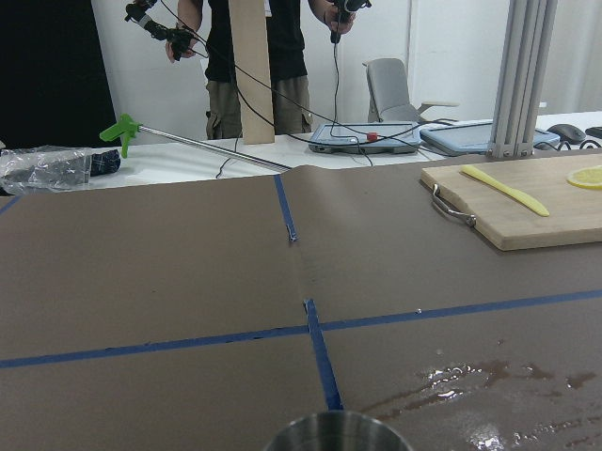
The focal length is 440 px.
Prompt: In this image, which is closer: the surface at (98, 225) or the surface at (427, 27)? Reply in plain English.
Response: The nearer one is the surface at (98, 225).

Prompt: In this image, which is closer: the surface at (304, 411) or the surface at (279, 78)? Reply in plain English.
Response: The nearer one is the surface at (304, 411).

Prompt: In this image, which is closer: the surface at (288, 368) or the surface at (504, 177)? Reply in plain English.
Response: The nearer one is the surface at (288, 368).

Prompt: Compute the norm of the vector from the surface at (288, 368) to the surface at (304, 411). Reply in plain English.
Response: It's about 0.040 metres.

Prompt: Straight-line distance, the surface at (279, 78) to the surface at (427, 27)? Reply in plain English.
Response: Around 1.300 metres.

Prompt: Distance of the surface at (303, 280) from the lens? Reply in plain English.
Response: It's about 0.429 metres away.

Prompt: The surface at (98, 225) to the surface at (504, 177), how far? Reply in plain English.
Response: About 0.552 metres.

